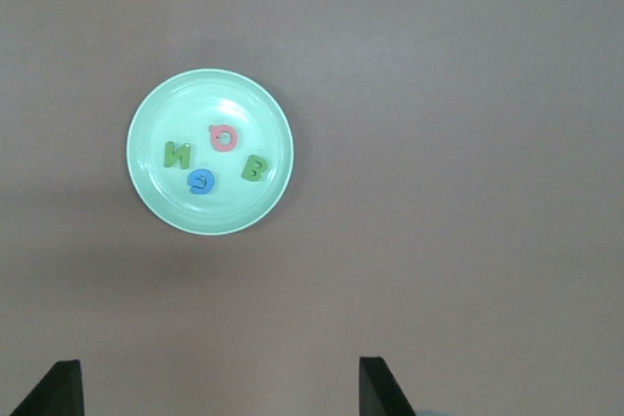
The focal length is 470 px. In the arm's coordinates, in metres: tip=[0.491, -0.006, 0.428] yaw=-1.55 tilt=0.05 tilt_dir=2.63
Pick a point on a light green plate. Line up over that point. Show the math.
Light green plate: at (209, 136)
Where the gripper would land: (247, 190)
Gap right in the picture ≈ -0.047 m
Gap up in the picture ≈ 0.067 m
Picture right, in the arm's axes = (cos(yaw), sin(yaw)) = (cos(-1.55), sin(-1.55)) = (0.021, -1.000)
Picture up, in the arm's axes = (-sin(yaw), cos(yaw)) = (1.000, 0.021)
Move = gap right × picture right + gap up × picture up = -0.047 × (0.021, -1.000) + 0.067 × (1.000, 0.021) = (0.066, 0.048) m
Target = tip + move = (0.491, -0.006) + (0.066, 0.048) = (0.557, 0.042) m
Distance to move = √(0.066² + 0.048²) = 0.082 m
Lined up already (within 0.02 m)? 0.082 ≥ 0.02, so no
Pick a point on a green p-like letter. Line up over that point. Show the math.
Green p-like letter: at (174, 154)
Where the gripper would land: (247, 190)
Gap right in the picture ≈ -0.090 m
Gap up in the picture ≈ 0.045 m
Picture right, in the arm's axes = (cos(yaw), sin(yaw)) = (cos(-1.55), sin(-1.55)) = (0.021, -1.000)
Picture up, in the arm's axes = (-sin(yaw), cos(yaw)) = (1.000, 0.021)
Move = gap right × picture right + gap up × picture up = -0.090 × (0.021, -1.000) + 0.045 × (1.000, 0.021) = (0.043, 0.091) m
Target = tip + move = (0.491, -0.006) + (0.043, 0.091) = (0.534, 0.085) m
Distance to move = √(0.043² + 0.091²) = 0.101 m
Lined up already (within 0.02 m)? 0.101 ≥ 0.02, so no
